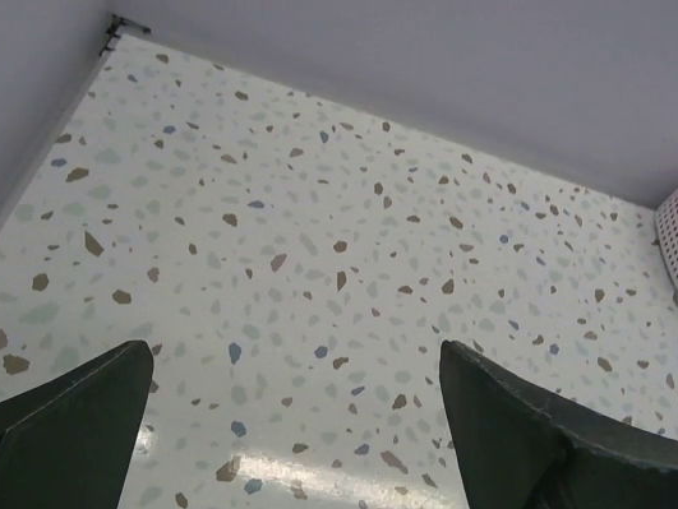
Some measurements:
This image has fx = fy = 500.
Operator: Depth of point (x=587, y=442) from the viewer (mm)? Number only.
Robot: 76
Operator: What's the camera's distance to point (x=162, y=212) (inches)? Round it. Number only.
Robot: 21
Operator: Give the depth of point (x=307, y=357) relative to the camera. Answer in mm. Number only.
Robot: 504
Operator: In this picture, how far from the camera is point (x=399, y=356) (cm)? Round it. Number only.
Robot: 54
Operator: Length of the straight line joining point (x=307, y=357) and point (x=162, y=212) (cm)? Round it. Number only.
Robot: 22
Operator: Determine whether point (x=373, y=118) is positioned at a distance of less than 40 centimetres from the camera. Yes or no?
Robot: No
